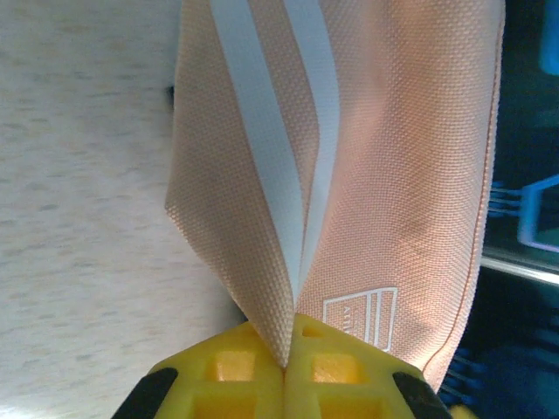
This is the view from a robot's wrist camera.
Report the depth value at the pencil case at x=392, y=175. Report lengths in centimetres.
I'd estimate 11.6 centimetres.
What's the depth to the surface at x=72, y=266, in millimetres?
Its depth is about 191 millimetres.
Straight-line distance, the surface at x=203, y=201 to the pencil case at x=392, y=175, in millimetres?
Looks like 70 millimetres.
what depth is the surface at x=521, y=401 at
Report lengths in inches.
It's about 27.9 inches away.
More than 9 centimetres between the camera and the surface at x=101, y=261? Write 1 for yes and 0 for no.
1
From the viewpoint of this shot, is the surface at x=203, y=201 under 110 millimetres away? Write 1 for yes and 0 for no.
1
